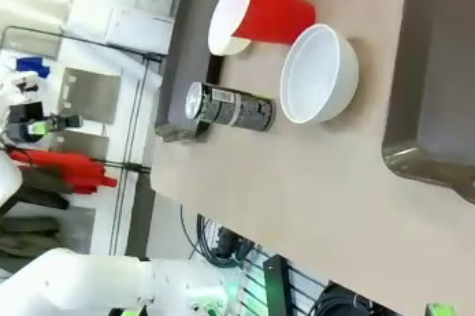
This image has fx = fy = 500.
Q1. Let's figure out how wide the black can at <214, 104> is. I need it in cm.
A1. Just about 4.8 cm.

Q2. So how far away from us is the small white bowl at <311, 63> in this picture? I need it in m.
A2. Roughly 0.581 m.

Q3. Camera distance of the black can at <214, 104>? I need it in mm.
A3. Maybe 642 mm.

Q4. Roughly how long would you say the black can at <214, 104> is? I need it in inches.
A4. I'd say 4.8 in.

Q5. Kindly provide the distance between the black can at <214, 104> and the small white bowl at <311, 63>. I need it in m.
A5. 0.143 m

